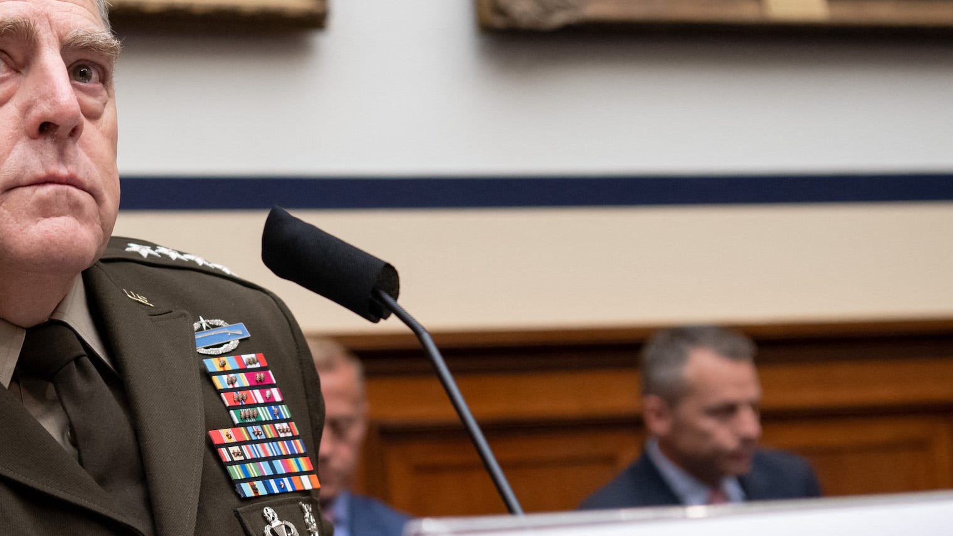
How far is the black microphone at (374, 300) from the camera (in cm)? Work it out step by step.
Edge pixels: (262, 244), (520, 506)
Physical size across the view: about 22.6 cm
Size in pixels = sqrt((520 - 262)^2 + (506 - 244)^2) = 368 px
Focal length: about 3250 px
Depth = focal length * physical size / size in pixels = 3250 * 22.6 / 368 = 199.6 cm
